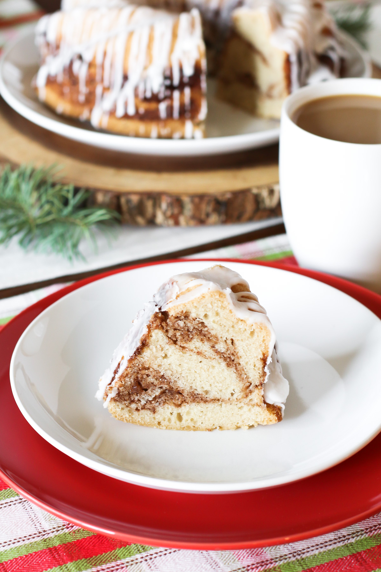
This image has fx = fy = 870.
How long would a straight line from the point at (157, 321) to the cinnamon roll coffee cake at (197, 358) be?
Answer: Roughly 3.1 centimetres in a straight line.
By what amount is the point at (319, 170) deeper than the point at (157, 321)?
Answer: The gap is 9.4 centimetres.
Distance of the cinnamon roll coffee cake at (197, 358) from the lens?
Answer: Looks like 45.6 centimetres.
